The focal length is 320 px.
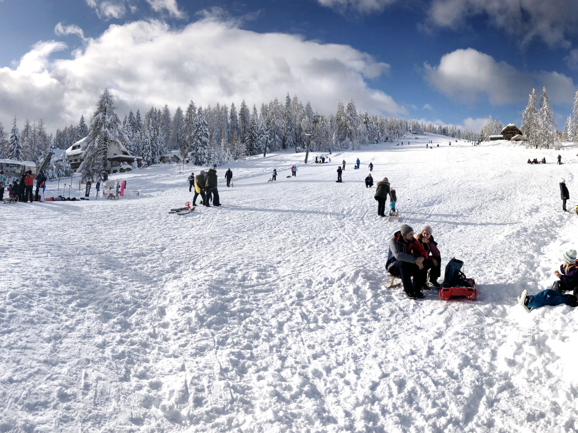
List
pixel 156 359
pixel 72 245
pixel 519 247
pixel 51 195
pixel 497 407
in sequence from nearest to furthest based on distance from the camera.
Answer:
pixel 497 407 < pixel 156 359 < pixel 72 245 < pixel 519 247 < pixel 51 195

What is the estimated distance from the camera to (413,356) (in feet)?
14.5

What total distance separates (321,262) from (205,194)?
8.49 metres

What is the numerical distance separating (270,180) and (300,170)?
31.6ft

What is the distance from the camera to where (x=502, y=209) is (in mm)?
15336

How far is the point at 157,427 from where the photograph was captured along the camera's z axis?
126 inches

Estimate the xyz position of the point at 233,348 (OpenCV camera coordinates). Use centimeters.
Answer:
(-77, 185, 453)

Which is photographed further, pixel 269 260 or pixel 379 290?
pixel 269 260

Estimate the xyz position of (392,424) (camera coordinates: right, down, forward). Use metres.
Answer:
(1.06, 2.14, 3.33)

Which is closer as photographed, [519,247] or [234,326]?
[234,326]

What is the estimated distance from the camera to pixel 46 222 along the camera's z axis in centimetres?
1053

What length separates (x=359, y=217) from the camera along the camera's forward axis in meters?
13.7

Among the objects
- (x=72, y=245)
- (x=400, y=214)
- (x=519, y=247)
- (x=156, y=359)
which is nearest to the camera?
(x=156, y=359)

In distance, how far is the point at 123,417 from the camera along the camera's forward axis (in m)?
3.24

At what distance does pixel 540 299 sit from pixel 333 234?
21.2 ft

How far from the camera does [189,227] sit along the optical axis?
11.1 m

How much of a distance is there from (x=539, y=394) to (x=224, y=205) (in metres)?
13.4

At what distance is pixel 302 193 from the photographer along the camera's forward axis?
2020 centimetres

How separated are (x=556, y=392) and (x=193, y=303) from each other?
197 inches

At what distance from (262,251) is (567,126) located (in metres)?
97.8

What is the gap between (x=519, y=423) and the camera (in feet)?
10.8

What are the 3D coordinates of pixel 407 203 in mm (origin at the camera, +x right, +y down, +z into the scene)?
(6095, -677, 16703)

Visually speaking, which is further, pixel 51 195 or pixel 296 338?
pixel 51 195
